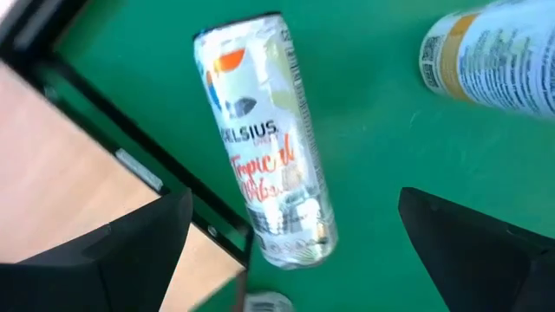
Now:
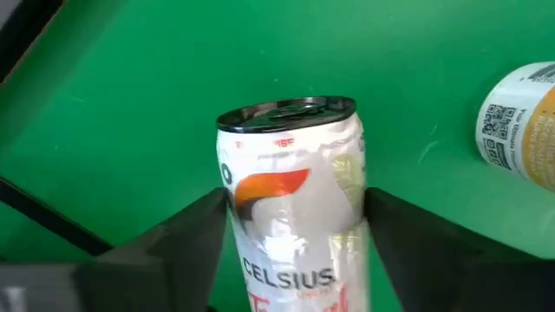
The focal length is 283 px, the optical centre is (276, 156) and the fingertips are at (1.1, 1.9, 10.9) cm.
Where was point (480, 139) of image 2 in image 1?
[421, 65]
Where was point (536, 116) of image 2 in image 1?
[449, 37]
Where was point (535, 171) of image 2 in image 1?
[446, 78]
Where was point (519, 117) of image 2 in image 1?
[440, 41]
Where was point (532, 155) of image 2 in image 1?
[444, 66]
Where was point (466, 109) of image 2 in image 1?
[412, 43]
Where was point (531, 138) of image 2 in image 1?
[444, 54]
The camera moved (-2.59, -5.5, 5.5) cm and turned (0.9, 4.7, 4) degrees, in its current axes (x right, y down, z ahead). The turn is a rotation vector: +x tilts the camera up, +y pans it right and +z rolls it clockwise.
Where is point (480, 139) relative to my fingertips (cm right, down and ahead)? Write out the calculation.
In image 1: (421, 65)
Lens distortion: small
With the camera's turn undone = (421, 65) rotated by (-0.9, -4.7, -4) degrees = (386, 64)
Shift in x = 386 - 480 = -94 px
Pixels from centre = 386 - 276 = 110 px
Depth = (focal length * move right - pixels from centre * move ahead) / shift = (283 * (-2.59) - 110 * 5.5) / (-94) = (-732.97 - 605) / (-94) = -1337.97 / (-94) = 14.2 cm
Right of the camera ≈ 10.4 cm
Down from the camera ≈ -0.9 cm
Offset = (right, down, depth) - fingertips = (10.4, -0.9, 14.2) - (1.1, 1.9, 10.9) = (9.3, -2.8, 3.3) cm
If I closed now, would that point be between the fingertips? no
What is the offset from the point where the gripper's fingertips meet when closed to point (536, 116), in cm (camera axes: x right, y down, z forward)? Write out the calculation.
In image 1: (449, 37)
Lens distortion: small
With the camera's turn undone = (449, 37) rotated by (-0.9, -4.7, -4) degrees = (410, 37)
Shift in x = 410 - 536 = -126 px
Pixels from centre = 410 - 276 = 134 px
Depth = (focal length * move right - pixels from centre * move ahead) / shift = (283 * (-2.59) - 134 * 5.5) / (-126) = (-732.97 - 737) / (-126) = -1469.97 / (-126) = 11.7 cm
Right of the camera ≈ 10.9 cm
Down from the camera ≈ -1.7 cm
Offset = (right, down, depth) - fingertips = (10.9, -1.7, 11.7) - (1.1, 1.9, 10.9) = (9.8, -3.6, 0.8) cm
If I closed now, would that point be between the fingertips? no
